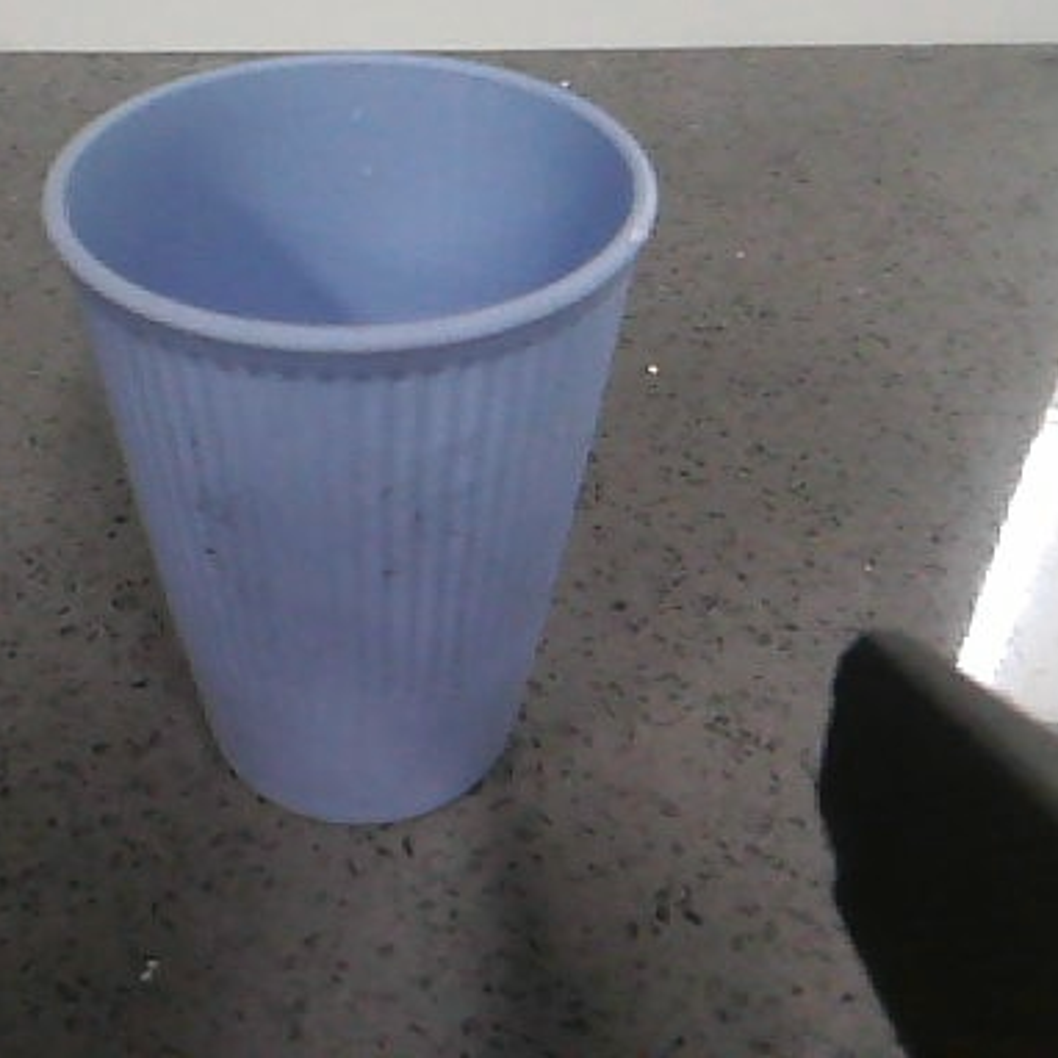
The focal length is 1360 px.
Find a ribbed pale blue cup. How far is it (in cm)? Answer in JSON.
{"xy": [355, 267], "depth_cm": 22.1}
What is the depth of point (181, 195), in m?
0.21
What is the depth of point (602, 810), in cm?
22.8
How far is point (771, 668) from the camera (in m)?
0.25
